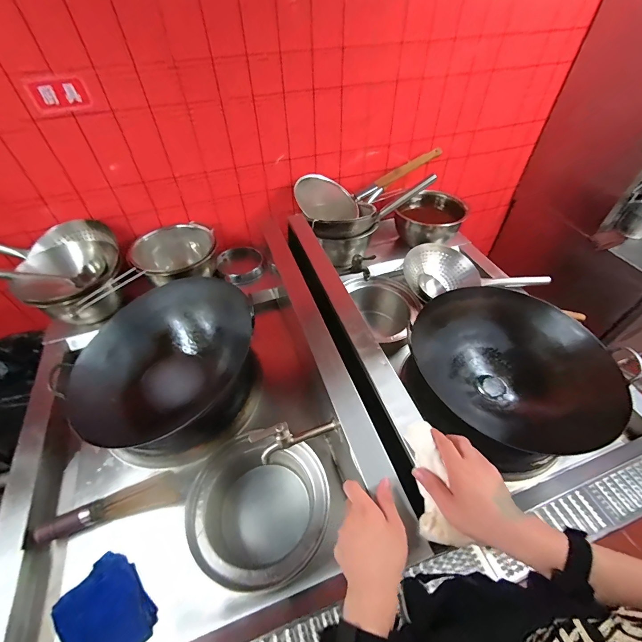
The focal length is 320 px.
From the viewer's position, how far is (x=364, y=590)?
1.287 ft

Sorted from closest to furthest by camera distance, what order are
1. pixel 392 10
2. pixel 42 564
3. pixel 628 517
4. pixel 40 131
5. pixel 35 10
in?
1. pixel 42 564
2. pixel 35 10
3. pixel 40 131
4. pixel 392 10
5. pixel 628 517

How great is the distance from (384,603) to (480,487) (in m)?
0.178

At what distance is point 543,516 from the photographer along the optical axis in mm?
1442

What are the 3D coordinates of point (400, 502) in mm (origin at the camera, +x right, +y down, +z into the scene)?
(115, 261, 460)

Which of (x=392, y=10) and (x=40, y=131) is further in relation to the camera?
(x=392, y=10)

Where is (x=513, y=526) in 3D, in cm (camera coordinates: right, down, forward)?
(22.9, 24.5, 38.2)

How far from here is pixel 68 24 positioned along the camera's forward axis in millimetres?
793

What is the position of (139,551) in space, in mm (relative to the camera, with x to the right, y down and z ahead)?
(-420, 532, 741)

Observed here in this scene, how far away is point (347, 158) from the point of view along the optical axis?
4.239ft

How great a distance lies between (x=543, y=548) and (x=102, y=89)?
1.349 meters

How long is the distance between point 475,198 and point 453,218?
315mm

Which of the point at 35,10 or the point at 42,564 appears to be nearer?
the point at 42,564

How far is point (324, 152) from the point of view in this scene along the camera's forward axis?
1.237 m

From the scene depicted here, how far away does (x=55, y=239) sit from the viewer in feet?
3.318

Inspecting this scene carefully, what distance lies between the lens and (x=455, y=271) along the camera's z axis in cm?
127.2

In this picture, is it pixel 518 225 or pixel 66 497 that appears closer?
pixel 66 497

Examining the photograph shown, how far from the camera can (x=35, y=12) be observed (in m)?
0.760

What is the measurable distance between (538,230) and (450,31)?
1.084 metres

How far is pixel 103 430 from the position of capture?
2.477 ft

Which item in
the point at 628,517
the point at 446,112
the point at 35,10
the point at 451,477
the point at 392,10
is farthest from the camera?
the point at 628,517

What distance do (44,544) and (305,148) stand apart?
1.349m

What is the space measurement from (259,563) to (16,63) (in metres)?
1.354
